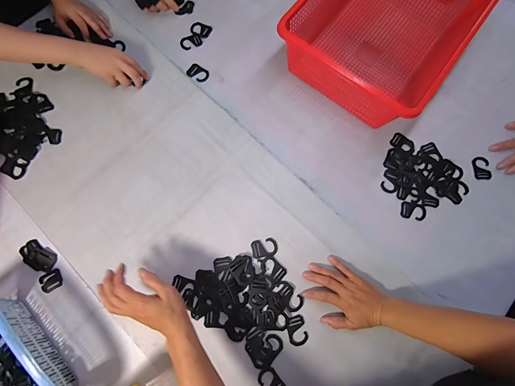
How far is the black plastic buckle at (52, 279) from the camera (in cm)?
48.7
